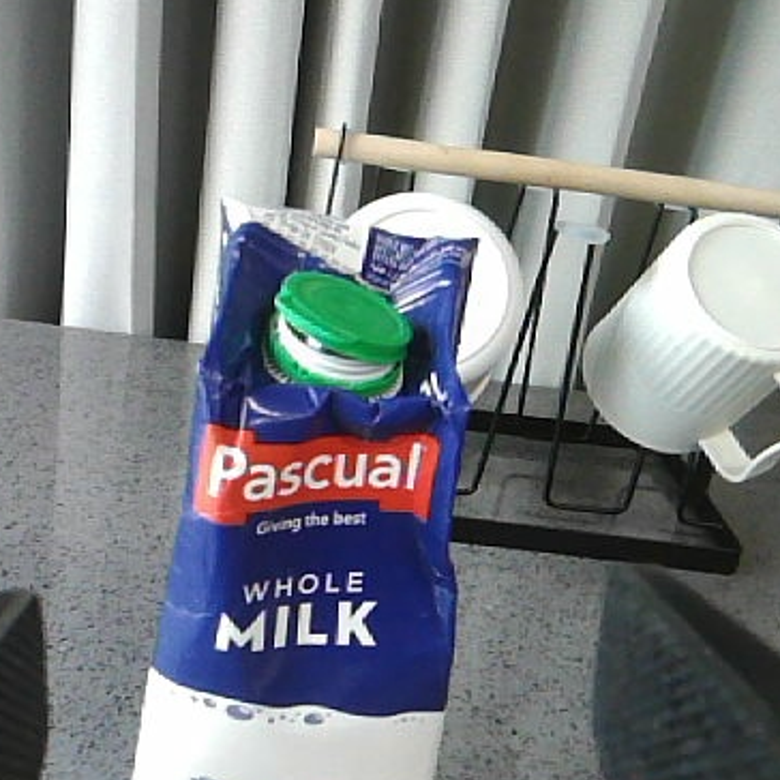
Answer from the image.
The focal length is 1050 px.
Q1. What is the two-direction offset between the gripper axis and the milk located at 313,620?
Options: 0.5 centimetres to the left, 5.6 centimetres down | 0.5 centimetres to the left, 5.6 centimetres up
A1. 0.5 centimetres to the left, 5.6 centimetres down

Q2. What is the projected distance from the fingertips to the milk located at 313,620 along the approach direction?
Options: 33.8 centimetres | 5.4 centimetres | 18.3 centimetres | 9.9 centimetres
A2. 9.9 centimetres

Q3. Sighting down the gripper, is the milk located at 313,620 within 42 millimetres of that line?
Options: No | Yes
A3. No

